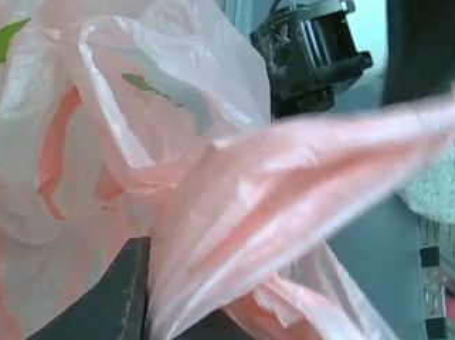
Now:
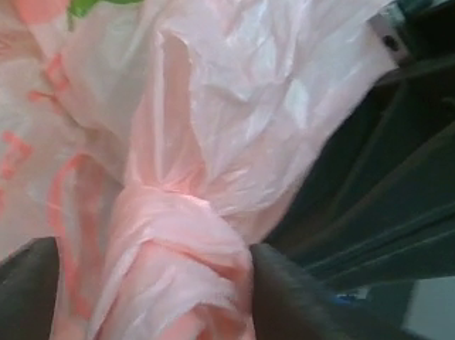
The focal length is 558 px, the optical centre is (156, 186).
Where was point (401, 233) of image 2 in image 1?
moved
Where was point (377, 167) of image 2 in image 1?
moved
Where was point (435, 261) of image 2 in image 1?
moved
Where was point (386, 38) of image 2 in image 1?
moved
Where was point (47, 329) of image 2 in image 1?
on the gripper
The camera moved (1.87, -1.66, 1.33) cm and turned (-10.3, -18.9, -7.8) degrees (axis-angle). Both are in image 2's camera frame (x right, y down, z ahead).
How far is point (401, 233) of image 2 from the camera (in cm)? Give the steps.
Same point in image 1: it moved, so can't triangulate
Depth ~ 13.4 cm
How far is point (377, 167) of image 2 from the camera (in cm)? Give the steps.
Same point in image 1: it moved, so can't triangulate
Depth ~ 15.2 cm
